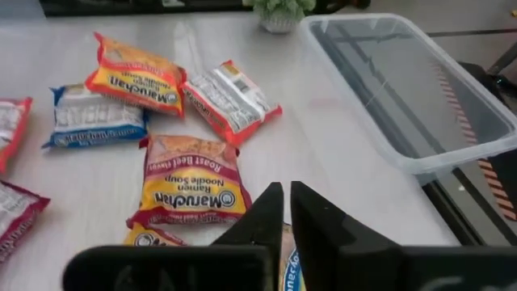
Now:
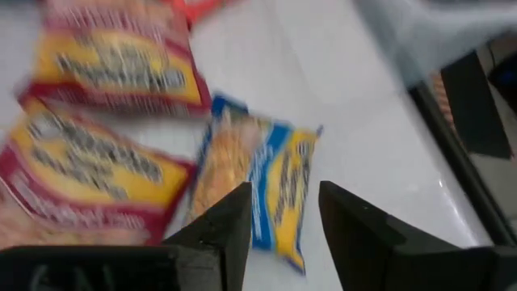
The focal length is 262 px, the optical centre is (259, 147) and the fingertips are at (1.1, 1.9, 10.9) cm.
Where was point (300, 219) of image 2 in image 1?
out of view
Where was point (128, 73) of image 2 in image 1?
[196, 198]
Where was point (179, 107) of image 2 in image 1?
[231, 218]
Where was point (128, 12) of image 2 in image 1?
[196, 152]
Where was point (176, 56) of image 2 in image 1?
[228, 180]
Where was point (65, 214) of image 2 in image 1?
out of view
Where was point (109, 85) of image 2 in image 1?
[184, 208]
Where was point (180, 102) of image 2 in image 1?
[232, 214]
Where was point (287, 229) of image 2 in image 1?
out of view
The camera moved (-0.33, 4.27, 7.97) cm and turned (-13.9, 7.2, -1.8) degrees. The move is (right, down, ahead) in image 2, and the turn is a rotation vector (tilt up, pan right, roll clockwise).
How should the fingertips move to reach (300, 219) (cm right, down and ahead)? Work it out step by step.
In image 1: out of view, so can't triangulate
Depth ~ 21.7 cm
Right of the camera = (x - centre x) * depth / focal length = (300 - 259) * 21.7 / 262 = 3.4 cm
Down from the camera = (y - centre y) * depth / focal length = (219 - 147) * 21.7 / 262 = 6.0 cm
From the fingertips = (right, down, depth) - fingertips = (3.4, 6.0, 21.7) - (1.1, 1.9, 10.9) = (2.3, 4.1, 10.8) cm
If I closed now, would that point be between the fingertips? no
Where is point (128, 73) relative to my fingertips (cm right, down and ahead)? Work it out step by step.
In image 1: (196, 198)
Lens distortion: small
Without the rotation = (196, 198) rotated by (13.9, -7.2, 1.8) degrees = (161, 132)
Shift in y = 132 - 73 = 59 px
Pixels from centre = 132 - 147 = -15 px
Depth = (focal length * move down - pixels from centre * move ahead) / shift = (262 * 4.27 - (-15) * 7.97) / 59 = (1118.74 - (-119.55)) / 59 = 1238.29 / 59 = 21.0 cm
Right of the camera = (x - centre x) * depth / focal length = (128 - 259) * 21.0 / 262 = -10.5 cm
Down from the camera = (y - centre y) * depth / focal length = (73 - 147) * 21.0 / 262 = -5.9 cm
From the fingertips = (right, down, depth) - fingertips = (-10.5, -5.9, 21.0) - (1.1, 1.9, 10.9) = (-11.6, -7.8, 10.1) cm
If I closed now, would that point be between the fingertips? no
